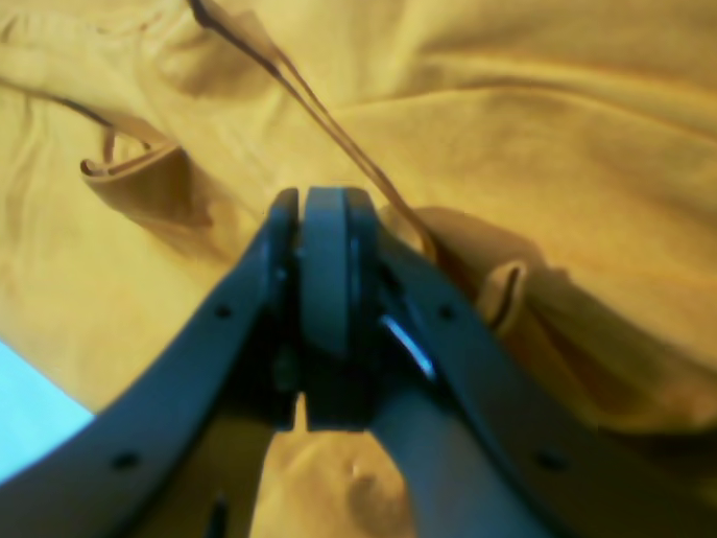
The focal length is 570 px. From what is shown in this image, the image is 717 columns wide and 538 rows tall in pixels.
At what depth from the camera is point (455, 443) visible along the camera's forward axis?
2.82 inches

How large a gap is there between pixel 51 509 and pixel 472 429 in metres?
0.044

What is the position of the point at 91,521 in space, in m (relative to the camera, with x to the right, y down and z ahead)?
(-0.024, 0.022, 0.050)

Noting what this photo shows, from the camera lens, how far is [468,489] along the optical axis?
6.8 centimetres

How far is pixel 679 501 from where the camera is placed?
56mm

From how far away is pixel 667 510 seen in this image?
0.055m

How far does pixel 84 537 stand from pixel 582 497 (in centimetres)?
4.5

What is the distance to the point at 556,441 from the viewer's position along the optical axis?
64mm

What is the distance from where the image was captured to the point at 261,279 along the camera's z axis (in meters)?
0.090

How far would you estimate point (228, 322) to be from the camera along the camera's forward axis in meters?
0.082

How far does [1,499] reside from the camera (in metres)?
0.051

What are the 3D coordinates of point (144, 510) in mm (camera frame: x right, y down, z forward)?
(-20, 22, 52)

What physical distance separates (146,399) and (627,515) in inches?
2.03

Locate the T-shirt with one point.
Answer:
(602,140)
